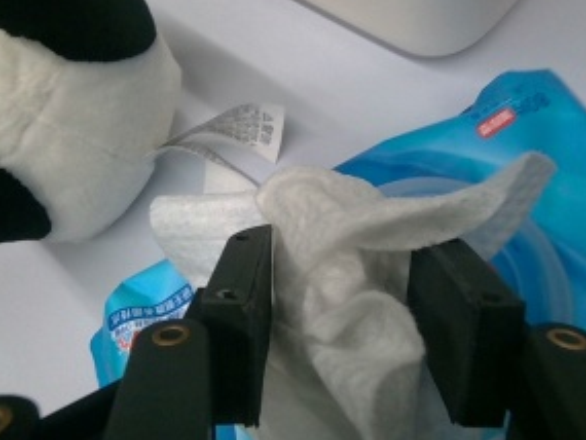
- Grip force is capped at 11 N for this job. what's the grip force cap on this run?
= The grip force cap is 11 N.
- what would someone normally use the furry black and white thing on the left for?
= It's a soft toy, for playing with or cuddling.
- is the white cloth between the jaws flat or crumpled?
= crumpled
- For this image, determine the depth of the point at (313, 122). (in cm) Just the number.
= 24.6
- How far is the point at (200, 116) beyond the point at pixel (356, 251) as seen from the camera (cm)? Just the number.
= 16.9
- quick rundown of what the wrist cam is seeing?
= A black gripper has a bunched white wipe between its jaws over a blue packet, with a black and white plush toy to the left on a white surface.
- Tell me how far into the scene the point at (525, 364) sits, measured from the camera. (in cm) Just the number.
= 6.6
